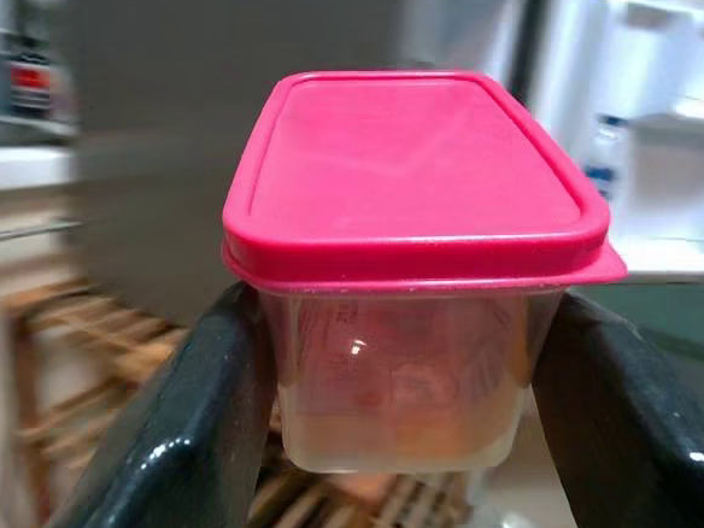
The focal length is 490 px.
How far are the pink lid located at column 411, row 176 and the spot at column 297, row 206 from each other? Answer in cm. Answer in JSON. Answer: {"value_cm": 2.3}
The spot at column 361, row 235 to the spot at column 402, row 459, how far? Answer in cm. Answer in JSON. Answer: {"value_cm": 6.3}
